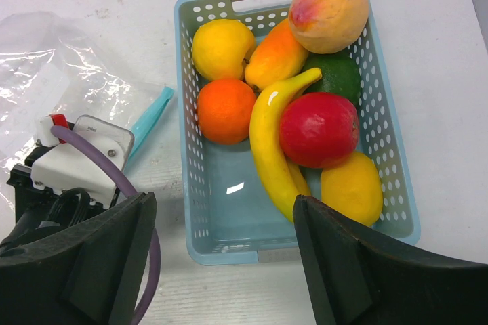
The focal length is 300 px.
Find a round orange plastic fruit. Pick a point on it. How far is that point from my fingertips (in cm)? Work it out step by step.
Where the fingertips would meet: pixel (222, 198), depth: about 14.9 cm
Round orange plastic fruit: pixel (226, 98), depth: about 31.2 cm
Ahead = object depth - fingertip depth = 31.2 - 14.9 = 16.3 cm
Right of the fingertips: about 0.0 cm
Down from the fingertips: about -8.6 cm
Straight-line distance = sqrt(ahead^2 + right^2 + down^2) = sqrt(16.3^2 + 0.0^2 + (-8.6)^2) = 18.4 cm
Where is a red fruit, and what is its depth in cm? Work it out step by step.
Pixel: (320, 120)
Opposite edges: (279, 130), (358, 130)
Span in the image = 358 - 279 = 79 px
True span: about 7.3 cm
Distance = focal length * true span / span in the image = 300 * 7.3 / 79 = 27.7 cm
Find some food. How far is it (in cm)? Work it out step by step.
Pixel: (224, 38)
Opposite edges: (192, 49), (253, 49)
Span in the image = 253 - 192 = 61 px
True span: about 7.3 cm
Distance = focal length * true span / span in the image = 300 * 7.3 / 61 = 35.9 cm
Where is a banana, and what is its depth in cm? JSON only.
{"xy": [280, 174], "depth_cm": 29.4}
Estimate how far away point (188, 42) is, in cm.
35.1
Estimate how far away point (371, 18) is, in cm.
29.9
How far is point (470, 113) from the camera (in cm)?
34.7
